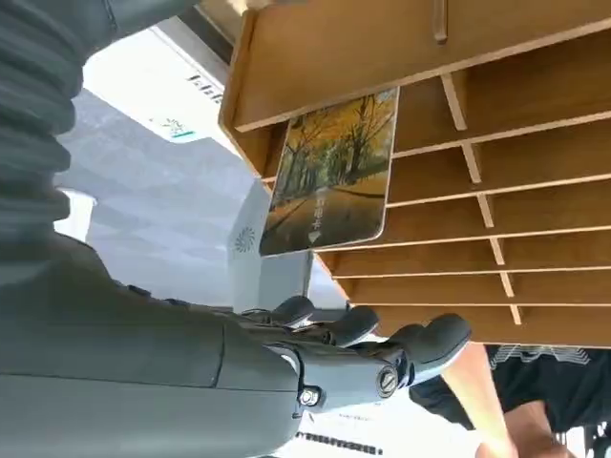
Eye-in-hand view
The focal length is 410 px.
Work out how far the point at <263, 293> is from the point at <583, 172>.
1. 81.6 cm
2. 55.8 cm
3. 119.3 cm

3. 119.3 cm

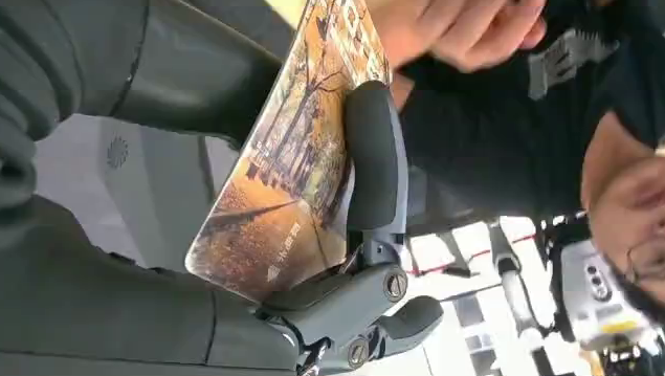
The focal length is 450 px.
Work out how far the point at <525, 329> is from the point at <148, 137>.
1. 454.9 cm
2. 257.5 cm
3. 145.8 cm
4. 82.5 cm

3. 145.8 cm

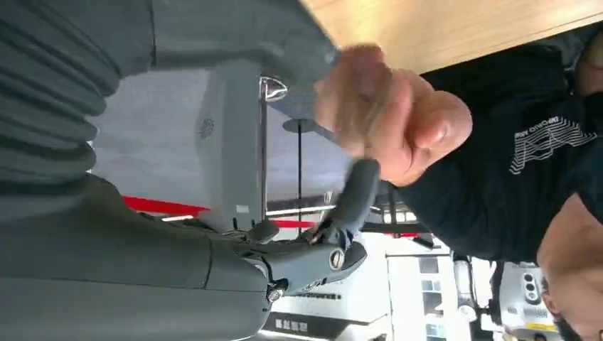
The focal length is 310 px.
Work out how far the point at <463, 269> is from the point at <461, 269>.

1.0 cm

